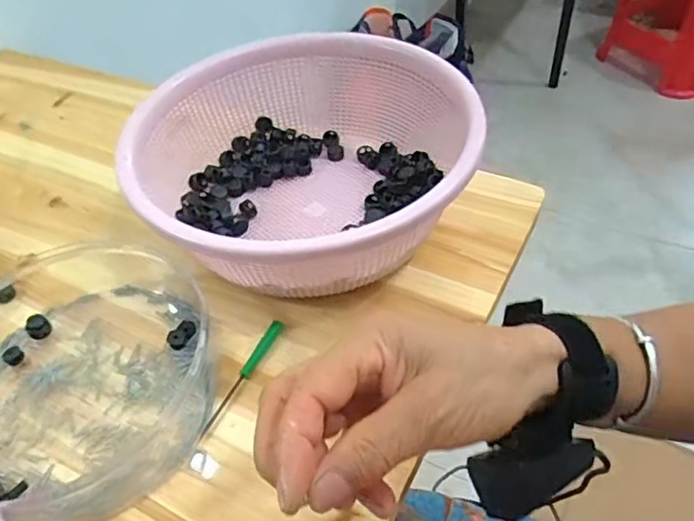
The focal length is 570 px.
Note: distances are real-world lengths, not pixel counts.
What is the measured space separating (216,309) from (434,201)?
0.649ft

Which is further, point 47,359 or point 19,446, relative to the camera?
point 47,359

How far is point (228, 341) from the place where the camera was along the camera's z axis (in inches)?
17.20

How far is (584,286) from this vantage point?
1451 mm

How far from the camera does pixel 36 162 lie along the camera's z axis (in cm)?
61.2

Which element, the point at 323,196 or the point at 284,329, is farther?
the point at 323,196

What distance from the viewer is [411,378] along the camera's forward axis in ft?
0.777

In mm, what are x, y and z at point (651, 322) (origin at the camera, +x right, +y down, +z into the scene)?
(165, 33, 311)

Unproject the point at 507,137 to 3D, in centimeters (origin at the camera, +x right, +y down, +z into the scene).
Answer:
(47.8, -36.6, 170.6)

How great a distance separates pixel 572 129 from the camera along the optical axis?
5.802 feet

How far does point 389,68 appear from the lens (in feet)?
1.712

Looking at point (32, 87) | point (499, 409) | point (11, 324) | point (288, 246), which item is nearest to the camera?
point (499, 409)

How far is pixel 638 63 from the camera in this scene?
1987 millimetres

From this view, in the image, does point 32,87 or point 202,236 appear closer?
point 202,236

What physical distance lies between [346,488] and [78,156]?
1.718 ft

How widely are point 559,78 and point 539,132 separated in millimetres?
396

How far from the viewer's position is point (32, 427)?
39.8cm

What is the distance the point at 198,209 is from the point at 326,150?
147mm

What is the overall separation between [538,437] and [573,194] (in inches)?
58.64

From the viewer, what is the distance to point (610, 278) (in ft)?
4.685

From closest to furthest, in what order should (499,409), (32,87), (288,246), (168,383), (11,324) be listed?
(499,409) → (288,246) → (168,383) → (11,324) → (32,87)

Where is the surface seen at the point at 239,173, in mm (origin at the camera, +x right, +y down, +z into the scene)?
(-103, -83, 545)

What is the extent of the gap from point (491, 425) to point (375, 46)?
386 millimetres
